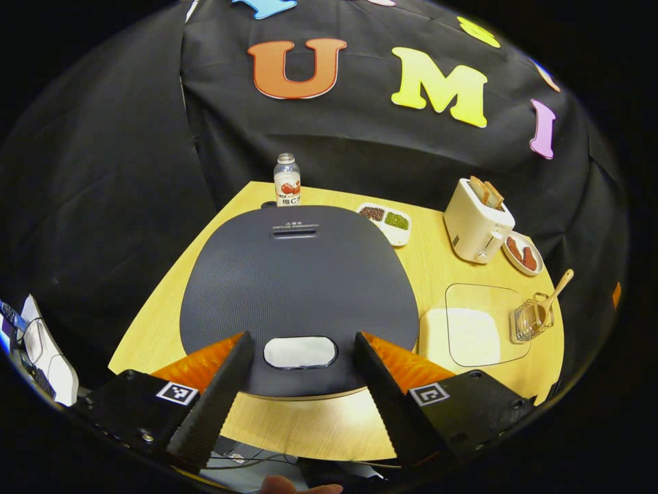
How far does the camera sit from the divided dish at (385, 221) (inches)?
About 21.0 in
Which is nearer in depth, the table at (162, 329) or the white toaster at (478, 221)?
The table
What's the depth of the spot at pixel (479, 150) in this frame (inches)?
About 21.4 in
From where this photo was taken, how far away is the small bottle at (287, 180) (inches)?
About 17.7 in
So how far away from us is the spot at pixel (349, 307) in this picture (inches)?
About 6.9 in
How far into the scene is the spot at pixel (325, 164), counting from the camera (inches)?
About 26.2 in
Estimate how far from the lens the spot at pixel (482, 310) is. (in inches)
About 13.1 in
For this image, determine the depth of the spot at pixel (247, 99). (in inches)
About 20.5 in
